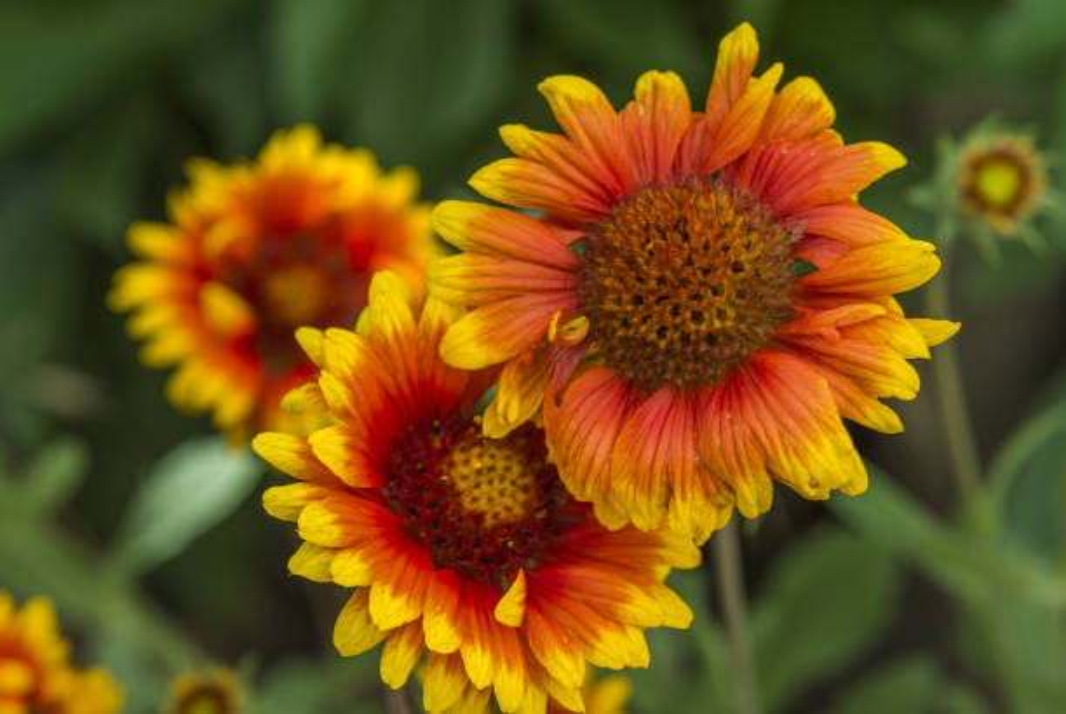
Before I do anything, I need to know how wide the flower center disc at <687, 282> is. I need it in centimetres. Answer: 2.9 centimetres or so.
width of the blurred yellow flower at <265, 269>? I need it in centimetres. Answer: Probably around 5.4 centimetres.
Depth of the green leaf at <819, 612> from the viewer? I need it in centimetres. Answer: Estimated at 33.6 centimetres.
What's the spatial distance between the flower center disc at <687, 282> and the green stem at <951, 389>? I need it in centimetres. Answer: About 7.5 centimetres, straight-line.
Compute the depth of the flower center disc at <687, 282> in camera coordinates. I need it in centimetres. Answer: I'd say 22.4 centimetres.
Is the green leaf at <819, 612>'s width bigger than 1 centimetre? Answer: Yes
